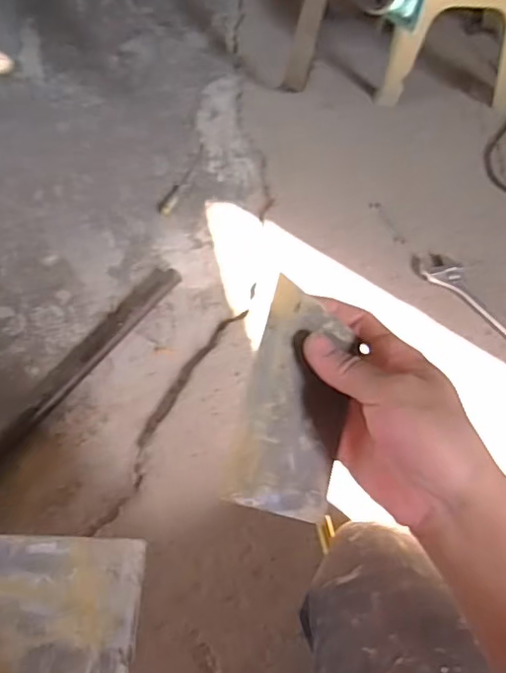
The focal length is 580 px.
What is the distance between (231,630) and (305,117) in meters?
1.133

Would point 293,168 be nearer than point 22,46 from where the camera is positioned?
Yes

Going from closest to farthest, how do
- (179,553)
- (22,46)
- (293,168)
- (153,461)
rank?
(179,553) → (153,461) → (293,168) → (22,46)

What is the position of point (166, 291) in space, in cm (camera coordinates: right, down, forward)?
(-17.2, -8.7, 114.2)

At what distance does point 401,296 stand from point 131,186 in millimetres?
622

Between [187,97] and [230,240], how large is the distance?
47.2 centimetres

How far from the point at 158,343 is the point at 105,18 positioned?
103.2cm

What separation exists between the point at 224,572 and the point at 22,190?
0.900m

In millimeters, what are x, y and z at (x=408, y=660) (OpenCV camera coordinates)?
(153, 320, 564)

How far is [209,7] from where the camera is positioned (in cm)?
163.3

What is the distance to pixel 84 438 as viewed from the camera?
97.3cm

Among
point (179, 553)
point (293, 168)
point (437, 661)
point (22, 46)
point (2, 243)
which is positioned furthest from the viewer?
point (22, 46)

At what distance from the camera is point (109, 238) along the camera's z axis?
47.66 inches

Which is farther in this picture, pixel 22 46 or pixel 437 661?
pixel 22 46

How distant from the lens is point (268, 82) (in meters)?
1.484

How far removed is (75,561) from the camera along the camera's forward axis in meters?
0.252

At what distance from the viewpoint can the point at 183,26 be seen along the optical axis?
159.7cm

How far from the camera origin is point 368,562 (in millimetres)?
704

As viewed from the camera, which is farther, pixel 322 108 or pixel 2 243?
pixel 322 108

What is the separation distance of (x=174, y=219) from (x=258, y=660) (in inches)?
33.38

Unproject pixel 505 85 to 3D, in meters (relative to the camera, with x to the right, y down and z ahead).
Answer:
(0.572, -0.569, 1.365)

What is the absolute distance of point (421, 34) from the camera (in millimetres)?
1306

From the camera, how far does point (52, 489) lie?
3.014ft
